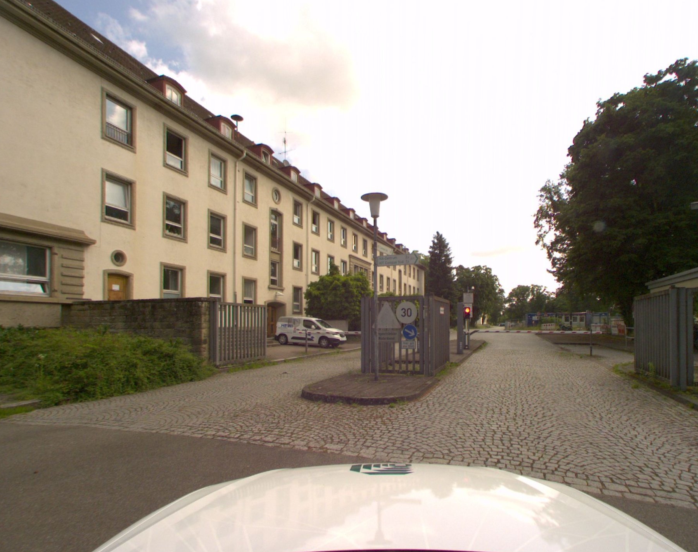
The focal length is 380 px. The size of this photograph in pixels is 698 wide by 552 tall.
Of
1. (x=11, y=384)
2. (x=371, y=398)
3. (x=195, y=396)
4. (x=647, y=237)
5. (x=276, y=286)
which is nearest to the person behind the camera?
(x=371, y=398)

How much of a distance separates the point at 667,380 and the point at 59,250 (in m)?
20.0

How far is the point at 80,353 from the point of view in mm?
8994

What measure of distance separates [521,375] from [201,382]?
29.7 feet

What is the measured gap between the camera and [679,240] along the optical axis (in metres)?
22.5

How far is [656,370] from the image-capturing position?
843 cm

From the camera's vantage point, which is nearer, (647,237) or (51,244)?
(51,244)

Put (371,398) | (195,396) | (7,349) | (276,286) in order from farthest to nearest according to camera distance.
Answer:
(276,286) > (7,349) > (195,396) > (371,398)

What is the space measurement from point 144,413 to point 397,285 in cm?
5100

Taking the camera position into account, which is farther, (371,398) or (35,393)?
(35,393)

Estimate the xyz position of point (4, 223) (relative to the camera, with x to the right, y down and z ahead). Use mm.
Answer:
(-11526, -1658, 13844)

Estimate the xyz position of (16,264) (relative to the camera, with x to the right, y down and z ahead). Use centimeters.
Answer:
(-1196, -32, 1466)

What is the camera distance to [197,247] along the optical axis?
21757 millimetres

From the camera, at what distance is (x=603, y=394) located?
7526 mm

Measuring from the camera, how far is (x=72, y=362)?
29.3 ft

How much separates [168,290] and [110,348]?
35.8ft

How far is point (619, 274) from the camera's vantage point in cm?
2795

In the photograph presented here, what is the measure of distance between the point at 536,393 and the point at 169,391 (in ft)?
28.2

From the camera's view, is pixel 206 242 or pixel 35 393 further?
pixel 206 242

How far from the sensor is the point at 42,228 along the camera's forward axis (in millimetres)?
14942

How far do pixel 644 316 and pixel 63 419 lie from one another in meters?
13.3

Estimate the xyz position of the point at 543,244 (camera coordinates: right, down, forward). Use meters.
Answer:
(26.45, -4.17, 49.91)

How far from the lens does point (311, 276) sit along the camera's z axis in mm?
32931
